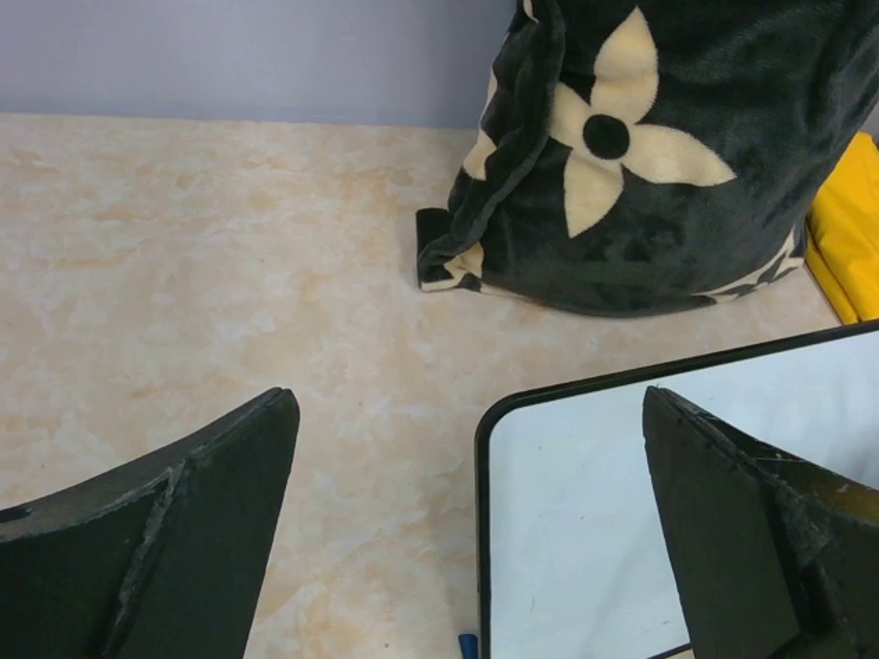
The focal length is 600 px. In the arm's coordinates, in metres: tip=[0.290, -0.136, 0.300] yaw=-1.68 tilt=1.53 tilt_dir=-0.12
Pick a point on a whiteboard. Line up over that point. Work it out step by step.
Whiteboard: pixel (824, 391)
Going straight down, the gripper lands at: (382, 633)
Offset right in the picture: about 0.220 m
Offset up in the picture: about 0.097 m
Picture right, in the arm's axes = (cos(yaw), sin(yaw)) = (cos(-1.68), sin(-1.68)) = (-0.109, -0.994)
Picture up, in the arm's axes = (-sin(yaw), cos(yaw)) = (0.994, -0.109)
Move = offset right * picture right + offset up * picture up = 0.220 * (-0.109, -0.994) + 0.097 * (0.994, -0.109) = (0.072, -0.229) m
Target = tip + move = (0.290, -0.136) + (0.072, -0.229) = (0.362, -0.365) m
Length of the move = sqrt(0.072^2 + (-0.229)^2) = 0.240 m
Lined up before moving (within 0.02 m)? 0.240 >= 0.02, so no
